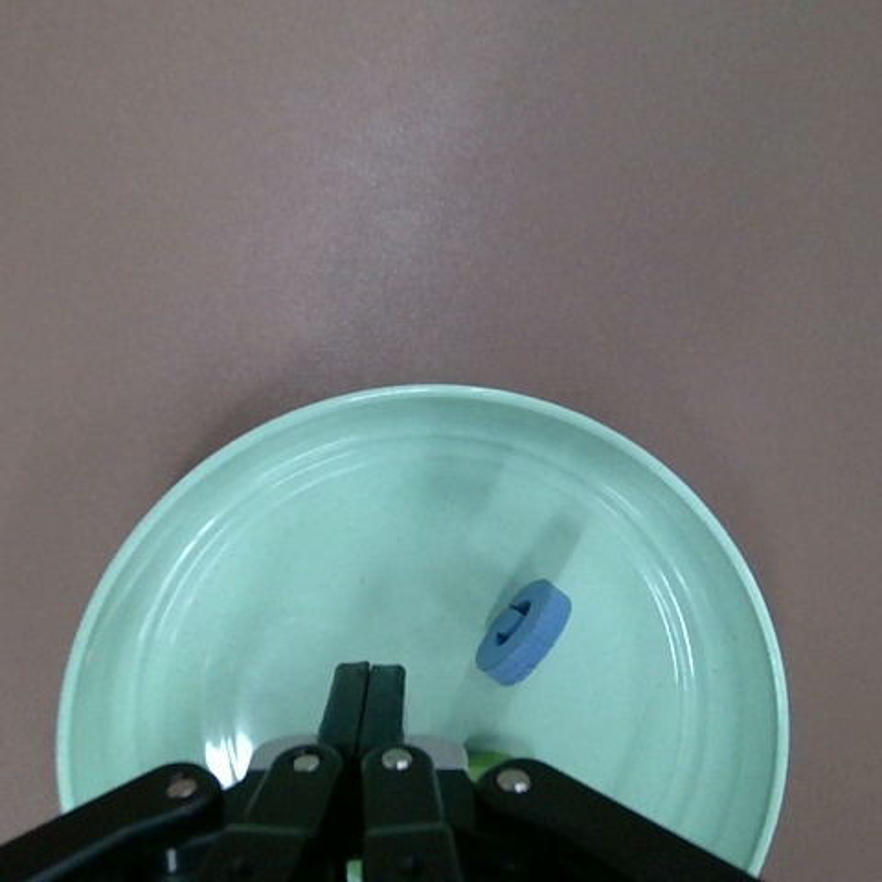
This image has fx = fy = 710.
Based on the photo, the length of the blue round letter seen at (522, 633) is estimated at 3.1 centimetres.
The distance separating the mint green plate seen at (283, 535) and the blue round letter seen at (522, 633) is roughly 7.3 centimetres.
